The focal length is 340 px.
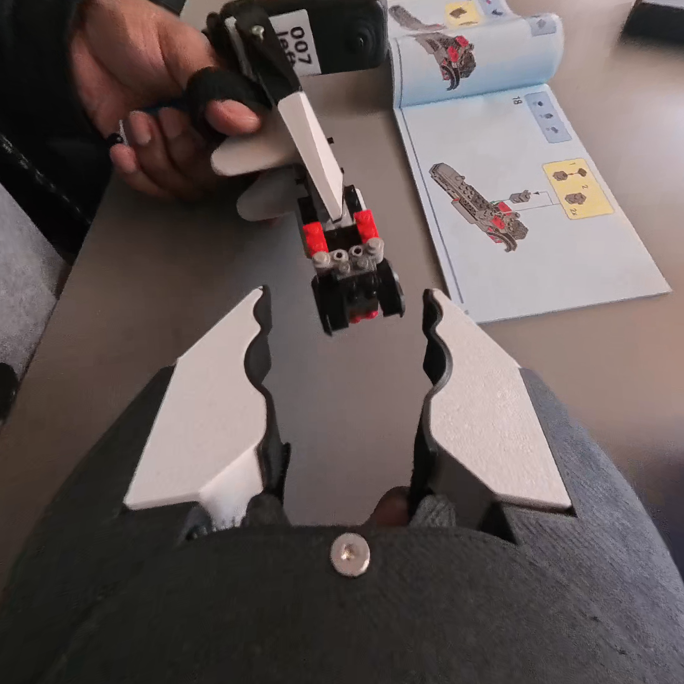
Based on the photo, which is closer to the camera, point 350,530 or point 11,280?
point 350,530

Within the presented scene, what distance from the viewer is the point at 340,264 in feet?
0.460

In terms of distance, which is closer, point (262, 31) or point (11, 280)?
point (262, 31)

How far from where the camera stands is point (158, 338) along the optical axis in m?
0.211

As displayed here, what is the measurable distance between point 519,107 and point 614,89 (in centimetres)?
8.0

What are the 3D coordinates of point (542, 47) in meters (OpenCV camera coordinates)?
(0.149, -0.219, 0.234)

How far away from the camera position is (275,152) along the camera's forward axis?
0.169 m

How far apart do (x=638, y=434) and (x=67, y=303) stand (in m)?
0.342

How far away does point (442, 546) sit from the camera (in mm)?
53

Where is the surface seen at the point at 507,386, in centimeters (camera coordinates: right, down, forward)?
(4.3, 1.1, 8.7)

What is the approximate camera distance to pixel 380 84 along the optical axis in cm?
28.0

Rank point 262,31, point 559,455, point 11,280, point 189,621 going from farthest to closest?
point 11,280, point 262,31, point 559,455, point 189,621

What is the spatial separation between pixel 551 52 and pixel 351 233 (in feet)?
0.774

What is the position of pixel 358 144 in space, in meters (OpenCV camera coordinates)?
(0.013, -0.156, 0.256)

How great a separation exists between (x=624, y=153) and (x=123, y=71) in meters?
0.330

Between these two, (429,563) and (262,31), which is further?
(262,31)

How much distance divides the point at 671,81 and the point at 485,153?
0.170 meters

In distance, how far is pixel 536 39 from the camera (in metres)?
0.233

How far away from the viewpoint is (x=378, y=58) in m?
0.228

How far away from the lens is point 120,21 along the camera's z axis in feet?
0.569

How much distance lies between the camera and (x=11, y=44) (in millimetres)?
195

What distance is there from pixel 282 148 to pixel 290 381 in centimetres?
12.4

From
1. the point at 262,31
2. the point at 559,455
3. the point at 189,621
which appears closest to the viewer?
the point at 189,621
